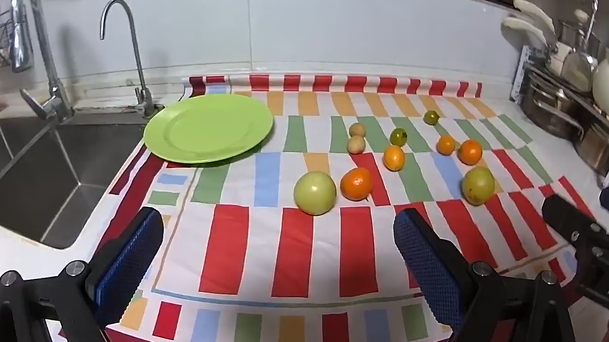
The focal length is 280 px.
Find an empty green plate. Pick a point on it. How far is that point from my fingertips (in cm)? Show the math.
Where the fingertips would meet: pixel (277, 203), depth ≈ 13.1 cm
Empty green plate: pixel (208, 127), depth ≈ 47.7 cm
Ahead = object depth − fingertip depth = 47.7 − 13.1 = 34.6 cm
Right of the fingertips ≈ -12.1 cm
Down from the fingertips ≈ -3.9 cm
Distance = √(ahead² + right² + down²) = √(34.6² + (-12.1)² + (-3.9)²) = 36.9 cm
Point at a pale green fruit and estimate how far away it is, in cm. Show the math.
Location: (314, 192)
Opposite edges: (314, 171), (314, 215)
Apparent size = 215 − 171 = 44 px
Actual size ≈ 5.1 cm
Distance from the camera = focal length × actual size / apparent size = 280 × 5.1 / 44 = 32.5 cm
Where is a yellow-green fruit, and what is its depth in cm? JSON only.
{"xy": [477, 185], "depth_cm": 28.7}
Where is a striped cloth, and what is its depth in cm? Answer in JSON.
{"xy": [290, 252], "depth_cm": 26.8}
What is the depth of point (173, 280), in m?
0.23
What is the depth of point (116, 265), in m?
0.06
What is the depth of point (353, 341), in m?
0.18
